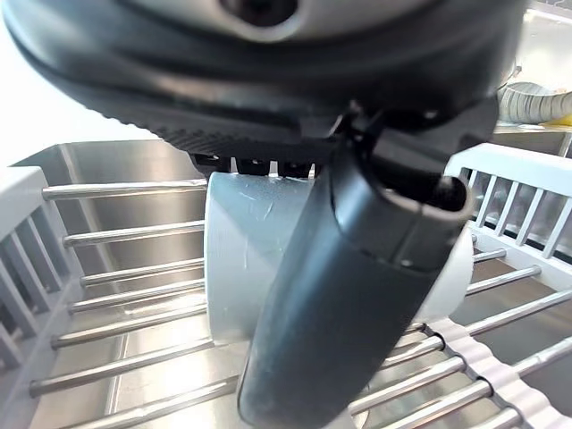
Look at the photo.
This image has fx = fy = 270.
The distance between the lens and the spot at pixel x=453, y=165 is 296 mm.
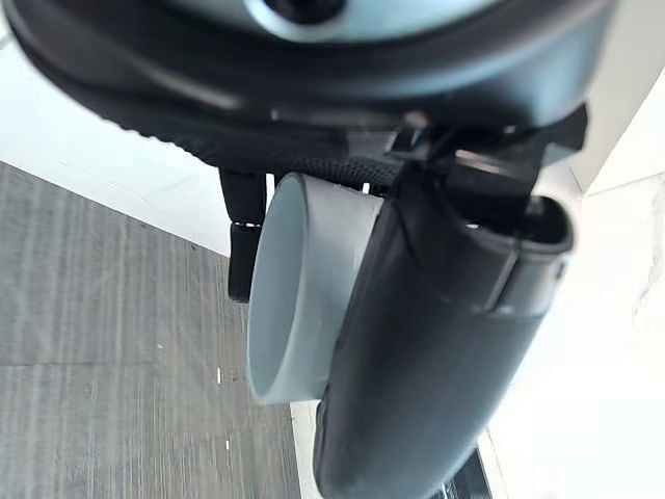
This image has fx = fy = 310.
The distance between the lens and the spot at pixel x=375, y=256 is 66 mm.
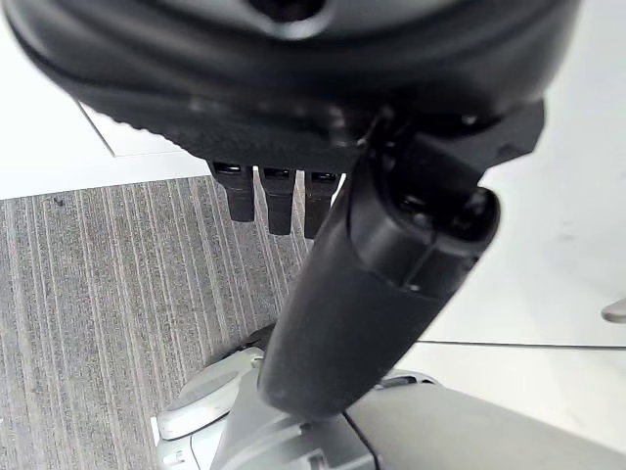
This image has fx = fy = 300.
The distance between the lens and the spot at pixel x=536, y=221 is 217 mm.
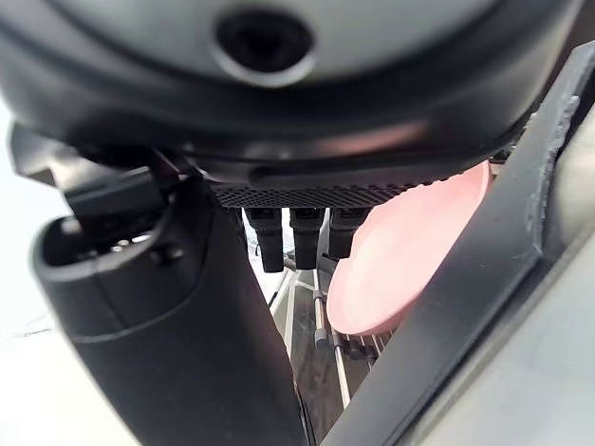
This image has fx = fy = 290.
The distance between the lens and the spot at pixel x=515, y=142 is 126 mm.
